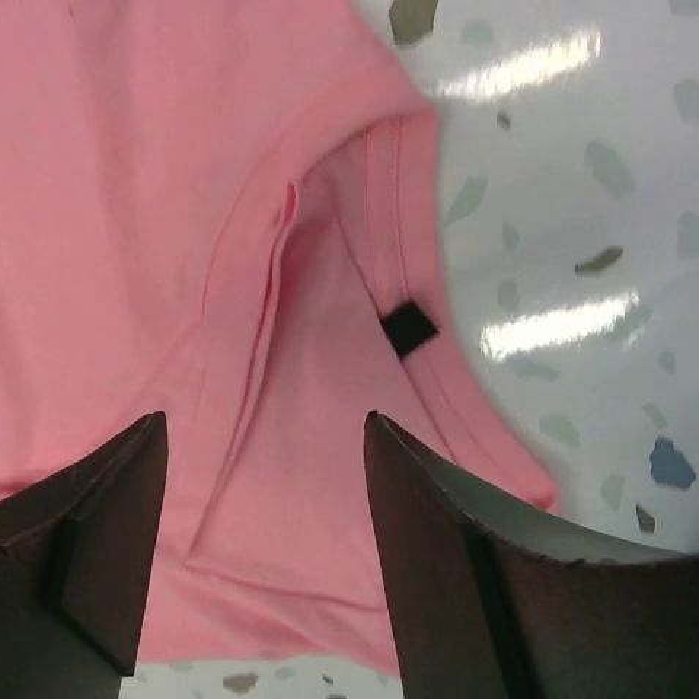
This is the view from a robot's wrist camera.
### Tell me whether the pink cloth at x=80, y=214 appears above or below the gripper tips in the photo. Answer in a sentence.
In the photo, the pink cloth at x=80, y=214 is above the gripper tips.

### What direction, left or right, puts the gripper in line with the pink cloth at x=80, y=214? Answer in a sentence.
Compared with the jaws, the pink cloth at x=80, y=214 is off to the left.

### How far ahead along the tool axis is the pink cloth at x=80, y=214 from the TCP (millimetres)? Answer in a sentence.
Only counting the approach direction, the pink cloth at x=80, y=214 is forward of the fingertip plane by 97mm.

